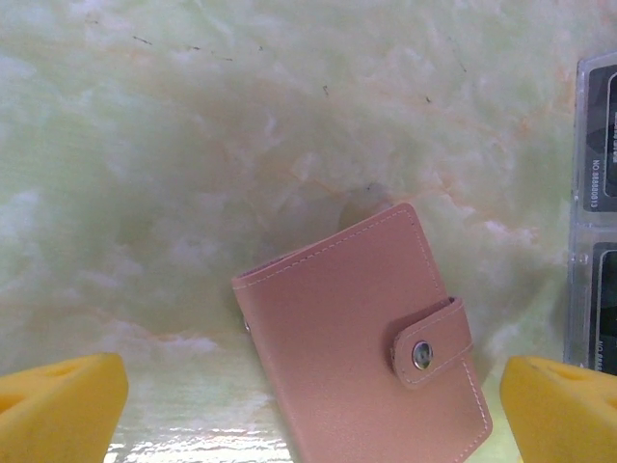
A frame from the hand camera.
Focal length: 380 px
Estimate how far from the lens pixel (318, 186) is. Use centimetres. 14.8 cm
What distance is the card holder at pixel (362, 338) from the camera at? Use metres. 0.131 m
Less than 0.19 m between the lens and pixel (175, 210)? yes
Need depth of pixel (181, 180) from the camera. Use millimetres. 126 mm
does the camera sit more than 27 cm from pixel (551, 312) no
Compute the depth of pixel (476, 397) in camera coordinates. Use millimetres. 153 mm
